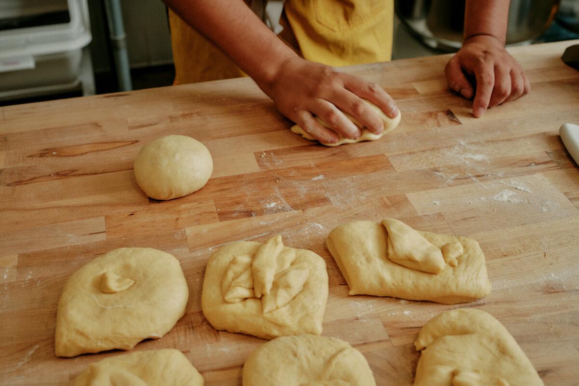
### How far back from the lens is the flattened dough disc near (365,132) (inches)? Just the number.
43.4

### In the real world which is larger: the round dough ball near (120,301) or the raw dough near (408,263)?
raw dough

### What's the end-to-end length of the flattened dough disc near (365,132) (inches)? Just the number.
5.8

